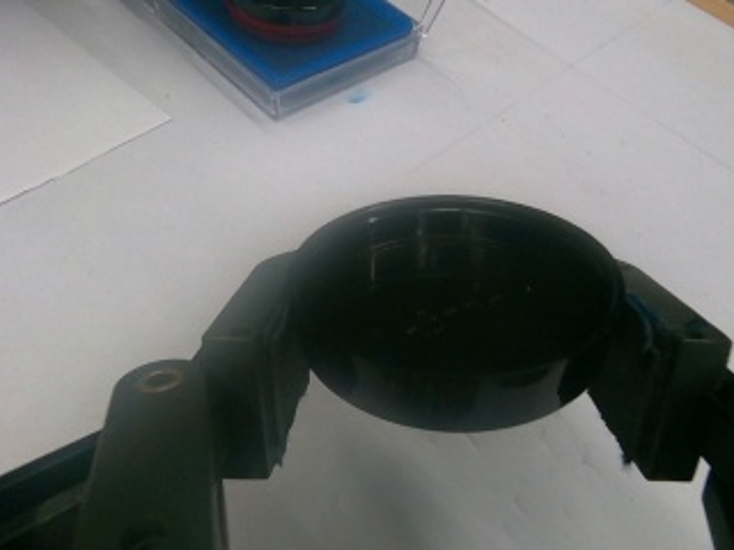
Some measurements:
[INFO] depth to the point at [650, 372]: 7.4 centimetres
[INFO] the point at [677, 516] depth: 13.9 centimetres
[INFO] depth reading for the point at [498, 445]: 14.4 centimetres
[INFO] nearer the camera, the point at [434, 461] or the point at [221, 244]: the point at [434, 461]
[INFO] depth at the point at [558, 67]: 26.1 centimetres
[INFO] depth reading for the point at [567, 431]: 14.9 centimetres
